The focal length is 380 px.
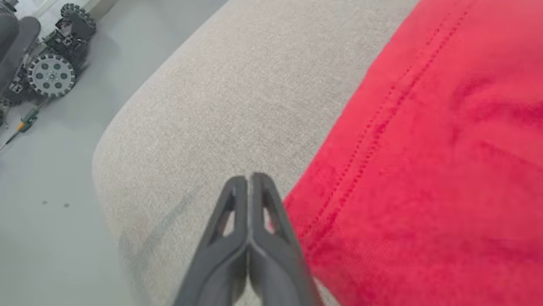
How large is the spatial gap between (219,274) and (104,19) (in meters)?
2.225

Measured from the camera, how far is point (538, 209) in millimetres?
163

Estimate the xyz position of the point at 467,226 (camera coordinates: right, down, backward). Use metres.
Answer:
(0.083, 0.031, -0.166)

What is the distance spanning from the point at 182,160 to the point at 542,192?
0.251 meters

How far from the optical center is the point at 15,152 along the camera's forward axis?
5.045ft

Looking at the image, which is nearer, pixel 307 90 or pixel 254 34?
pixel 307 90

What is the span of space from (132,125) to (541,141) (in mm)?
370

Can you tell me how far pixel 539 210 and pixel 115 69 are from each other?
163.5 centimetres

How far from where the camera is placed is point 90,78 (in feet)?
5.311

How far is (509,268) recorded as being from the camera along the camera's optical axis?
0.155 m

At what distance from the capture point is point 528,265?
6.02 inches

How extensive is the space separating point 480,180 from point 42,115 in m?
1.853

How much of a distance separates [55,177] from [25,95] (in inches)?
24.12

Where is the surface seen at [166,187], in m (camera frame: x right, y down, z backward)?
(-0.091, 0.029, -0.319)

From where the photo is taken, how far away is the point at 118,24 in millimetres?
1824

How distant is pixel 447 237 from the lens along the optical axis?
164 millimetres

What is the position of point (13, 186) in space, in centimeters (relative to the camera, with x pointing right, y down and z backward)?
(-99.8, 12.9, -137.2)

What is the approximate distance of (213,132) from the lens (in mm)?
323

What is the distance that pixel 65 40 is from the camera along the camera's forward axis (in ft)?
5.220
